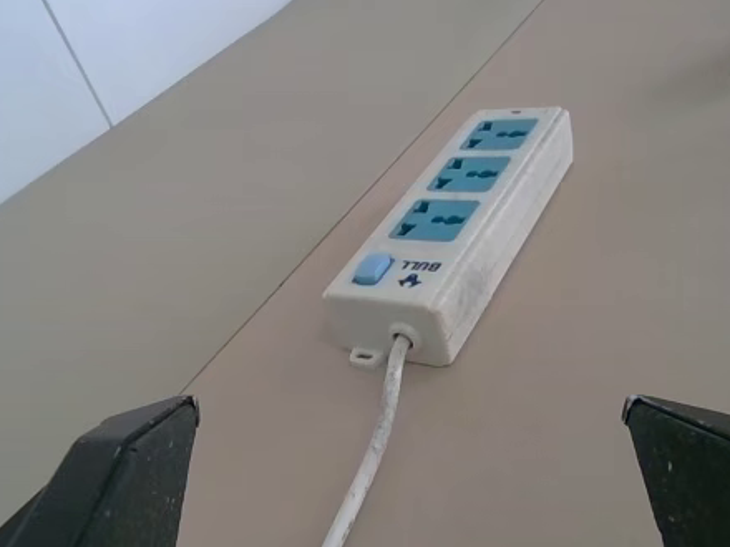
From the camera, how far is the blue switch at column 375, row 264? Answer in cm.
27.2 cm

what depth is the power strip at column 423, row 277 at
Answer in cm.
26.0 cm

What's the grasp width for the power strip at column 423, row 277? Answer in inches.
2.4 in

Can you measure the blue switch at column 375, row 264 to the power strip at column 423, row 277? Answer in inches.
0.9 in

